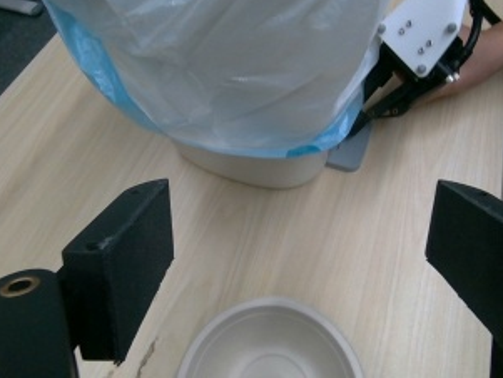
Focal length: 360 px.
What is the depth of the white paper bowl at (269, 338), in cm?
26.3
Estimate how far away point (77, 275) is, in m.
0.066
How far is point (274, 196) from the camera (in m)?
0.368
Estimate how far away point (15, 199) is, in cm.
39.1
